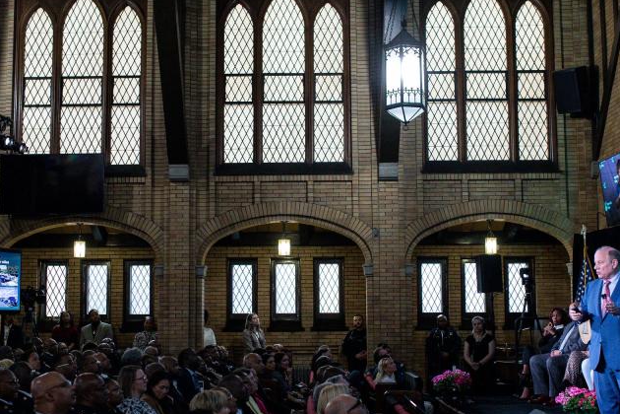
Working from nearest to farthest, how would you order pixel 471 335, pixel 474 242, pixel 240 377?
pixel 240 377
pixel 471 335
pixel 474 242

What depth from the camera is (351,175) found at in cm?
1586

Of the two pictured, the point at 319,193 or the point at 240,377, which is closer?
the point at 240,377

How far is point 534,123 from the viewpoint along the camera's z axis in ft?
53.0

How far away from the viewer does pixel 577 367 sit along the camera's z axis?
11811 mm

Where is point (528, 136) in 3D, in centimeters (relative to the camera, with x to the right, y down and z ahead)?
(391, -126, 1614)

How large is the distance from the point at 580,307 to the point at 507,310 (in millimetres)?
10409

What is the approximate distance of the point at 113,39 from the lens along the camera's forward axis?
1631cm

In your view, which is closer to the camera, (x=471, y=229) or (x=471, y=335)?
(x=471, y=335)

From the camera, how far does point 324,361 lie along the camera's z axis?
1243 cm

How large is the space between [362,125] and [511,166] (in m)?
2.72

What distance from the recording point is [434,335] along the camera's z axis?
48.3 ft

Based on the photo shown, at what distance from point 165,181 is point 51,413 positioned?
11136 mm

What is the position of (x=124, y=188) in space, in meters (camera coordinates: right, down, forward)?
(-3.28, -0.32, 15.85)

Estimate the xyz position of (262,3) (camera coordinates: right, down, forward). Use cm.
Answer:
(-87, -368, 1636)

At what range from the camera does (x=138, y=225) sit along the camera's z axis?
51.9 ft

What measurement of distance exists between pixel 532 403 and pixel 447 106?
5.79 m

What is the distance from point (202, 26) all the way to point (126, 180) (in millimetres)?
3099

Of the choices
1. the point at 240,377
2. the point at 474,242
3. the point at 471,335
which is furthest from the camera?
the point at 474,242

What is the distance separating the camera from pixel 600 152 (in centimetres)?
1536

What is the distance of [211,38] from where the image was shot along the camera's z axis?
16206mm

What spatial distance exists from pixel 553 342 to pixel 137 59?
28.6 ft

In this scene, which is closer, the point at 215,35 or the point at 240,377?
the point at 240,377
